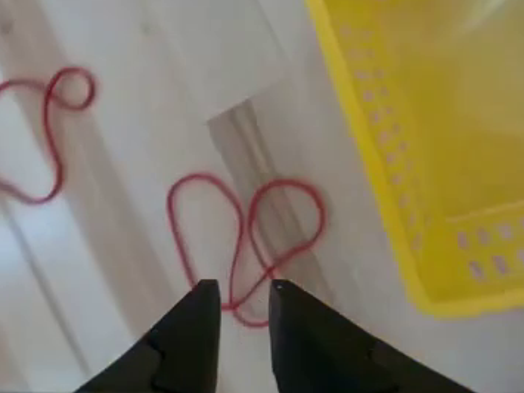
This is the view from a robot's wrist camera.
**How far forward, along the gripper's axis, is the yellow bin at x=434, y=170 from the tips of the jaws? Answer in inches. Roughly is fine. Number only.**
3

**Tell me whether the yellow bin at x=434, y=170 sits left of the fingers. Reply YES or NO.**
NO

